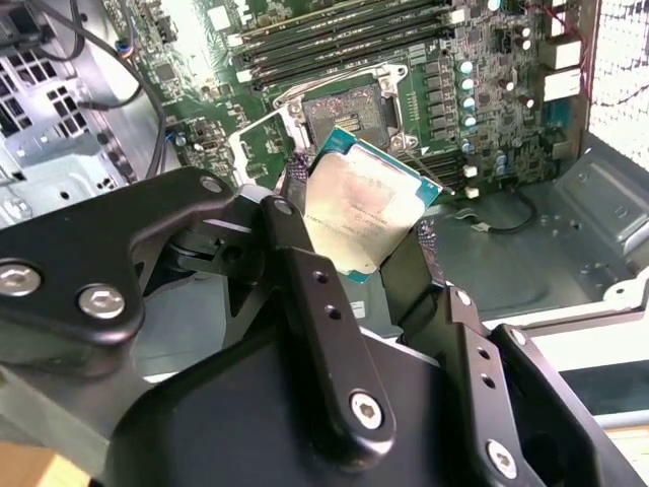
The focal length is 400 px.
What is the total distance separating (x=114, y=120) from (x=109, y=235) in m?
0.310

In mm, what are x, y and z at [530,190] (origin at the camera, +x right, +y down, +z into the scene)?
(174, -43, 335)

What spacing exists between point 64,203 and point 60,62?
124mm

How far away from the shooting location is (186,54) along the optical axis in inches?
11.40

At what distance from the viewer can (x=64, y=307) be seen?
5.7cm

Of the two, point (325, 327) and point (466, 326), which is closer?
point (325, 327)

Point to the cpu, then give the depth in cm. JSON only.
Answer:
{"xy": [366, 207], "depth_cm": 14.1}

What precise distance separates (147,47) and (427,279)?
0.272 m

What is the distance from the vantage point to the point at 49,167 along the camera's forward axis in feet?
0.833

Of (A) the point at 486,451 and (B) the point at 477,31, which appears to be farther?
(B) the point at 477,31

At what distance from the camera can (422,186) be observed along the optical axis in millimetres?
142

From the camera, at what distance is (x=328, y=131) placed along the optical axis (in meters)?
0.317

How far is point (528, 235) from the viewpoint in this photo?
0.294 metres

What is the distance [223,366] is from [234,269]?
0.047 meters

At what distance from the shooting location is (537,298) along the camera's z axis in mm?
244

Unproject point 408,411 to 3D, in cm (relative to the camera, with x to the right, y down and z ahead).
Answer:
(1.6, 3.2, 7.5)

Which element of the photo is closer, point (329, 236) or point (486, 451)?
point (486, 451)

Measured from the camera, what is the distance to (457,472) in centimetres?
6.6
